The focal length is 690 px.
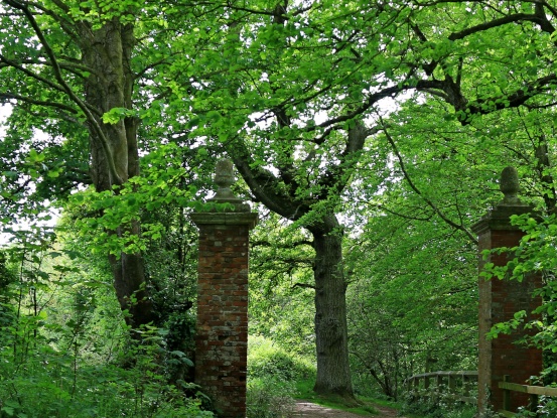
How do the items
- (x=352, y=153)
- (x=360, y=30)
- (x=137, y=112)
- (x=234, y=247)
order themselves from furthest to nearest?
(x=352, y=153) > (x=234, y=247) > (x=137, y=112) > (x=360, y=30)

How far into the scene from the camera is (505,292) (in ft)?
32.7

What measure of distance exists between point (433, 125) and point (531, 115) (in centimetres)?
239

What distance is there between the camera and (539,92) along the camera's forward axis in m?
8.46

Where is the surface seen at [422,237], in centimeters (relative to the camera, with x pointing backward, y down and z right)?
(-1532, 64, 322)

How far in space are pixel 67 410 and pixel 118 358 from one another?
246 centimetres

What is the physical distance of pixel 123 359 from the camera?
7762 mm

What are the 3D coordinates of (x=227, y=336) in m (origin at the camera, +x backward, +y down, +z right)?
(-10.74, 2.01, -0.80)

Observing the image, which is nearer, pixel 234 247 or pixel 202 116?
pixel 202 116

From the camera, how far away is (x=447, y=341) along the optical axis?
19567 mm

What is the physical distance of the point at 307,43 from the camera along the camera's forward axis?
7615 mm

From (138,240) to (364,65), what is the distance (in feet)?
15.0

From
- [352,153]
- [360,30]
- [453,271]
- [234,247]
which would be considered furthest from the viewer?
[453,271]

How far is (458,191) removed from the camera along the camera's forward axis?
41.6 feet

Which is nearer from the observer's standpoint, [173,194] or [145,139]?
[173,194]

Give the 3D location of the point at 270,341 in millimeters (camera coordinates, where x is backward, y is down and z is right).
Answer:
(-29867, 5825, -349)

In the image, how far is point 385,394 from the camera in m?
26.5

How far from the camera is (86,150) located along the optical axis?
14.8 metres

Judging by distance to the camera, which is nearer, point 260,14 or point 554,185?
point 260,14

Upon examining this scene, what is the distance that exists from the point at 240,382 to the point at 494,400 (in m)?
3.81

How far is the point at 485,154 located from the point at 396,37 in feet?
14.0

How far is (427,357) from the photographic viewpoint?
22238 mm

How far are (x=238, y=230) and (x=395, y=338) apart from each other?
1359 centimetres
